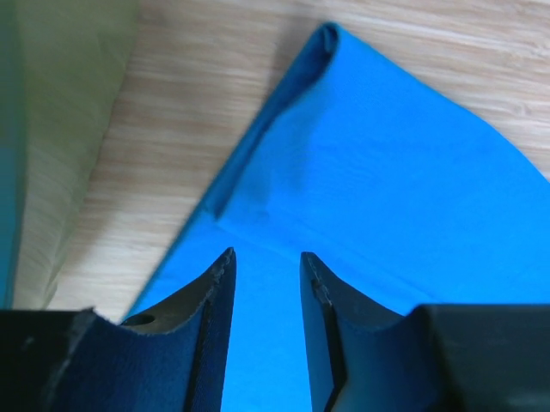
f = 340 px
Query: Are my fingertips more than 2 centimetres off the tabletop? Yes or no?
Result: yes
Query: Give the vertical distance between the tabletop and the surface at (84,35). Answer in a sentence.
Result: Its height is 0 centimetres.
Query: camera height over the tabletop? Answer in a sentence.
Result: It's 17 centimetres up.
